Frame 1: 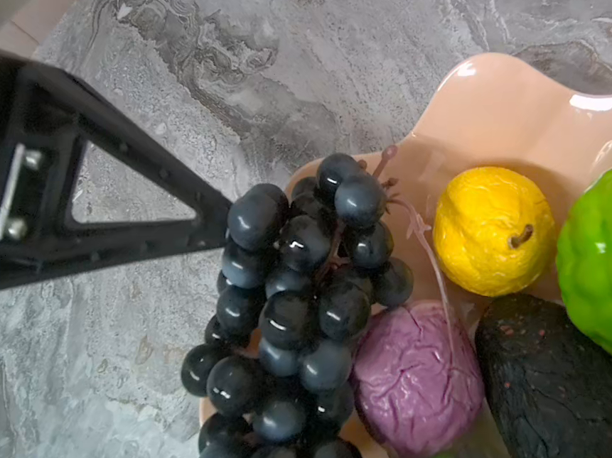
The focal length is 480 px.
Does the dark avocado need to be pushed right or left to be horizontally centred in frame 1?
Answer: left
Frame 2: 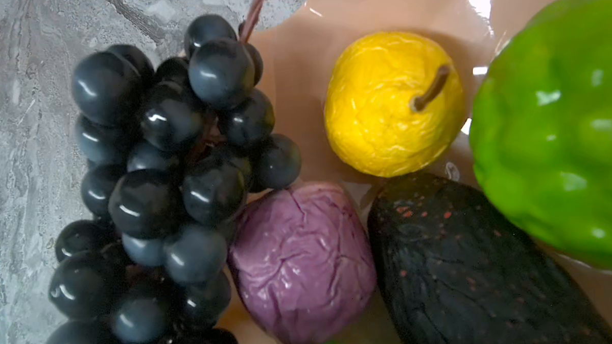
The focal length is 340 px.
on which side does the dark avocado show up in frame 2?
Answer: right
